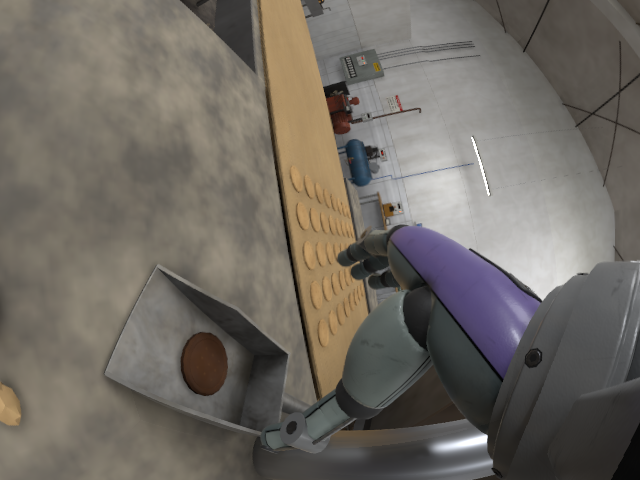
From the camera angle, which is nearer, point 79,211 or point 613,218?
point 79,211

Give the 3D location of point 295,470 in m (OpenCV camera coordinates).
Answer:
(-0.023, 0.221, 0.187)

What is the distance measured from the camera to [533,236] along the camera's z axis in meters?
4.754

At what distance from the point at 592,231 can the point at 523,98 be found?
383.4 cm

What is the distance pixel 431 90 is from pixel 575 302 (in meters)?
7.154

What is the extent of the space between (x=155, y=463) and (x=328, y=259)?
0.530m

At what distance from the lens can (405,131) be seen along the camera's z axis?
5.703 meters

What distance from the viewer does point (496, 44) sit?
15.949 ft

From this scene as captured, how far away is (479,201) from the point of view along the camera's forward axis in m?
5.186

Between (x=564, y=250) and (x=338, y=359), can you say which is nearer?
(x=338, y=359)

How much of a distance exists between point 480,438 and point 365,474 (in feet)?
0.345

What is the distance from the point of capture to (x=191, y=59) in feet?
0.765

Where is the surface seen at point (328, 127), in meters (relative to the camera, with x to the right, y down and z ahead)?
(0.034, -0.448, 0.994)

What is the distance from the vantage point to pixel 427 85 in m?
5.523

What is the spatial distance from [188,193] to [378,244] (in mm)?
175

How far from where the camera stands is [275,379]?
0.232 m

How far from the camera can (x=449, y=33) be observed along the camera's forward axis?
5.273m

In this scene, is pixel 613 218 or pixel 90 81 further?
pixel 613 218

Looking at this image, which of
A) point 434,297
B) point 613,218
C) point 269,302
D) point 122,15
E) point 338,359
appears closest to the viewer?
point 434,297

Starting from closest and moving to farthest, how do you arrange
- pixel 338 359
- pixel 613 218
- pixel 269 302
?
pixel 269 302
pixel 338 359
pixel 613 218

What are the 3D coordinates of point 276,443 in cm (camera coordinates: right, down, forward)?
(-2.1, 9.8, 10.1)

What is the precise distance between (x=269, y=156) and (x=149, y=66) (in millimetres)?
248

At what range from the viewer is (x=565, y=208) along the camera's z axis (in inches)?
175.48
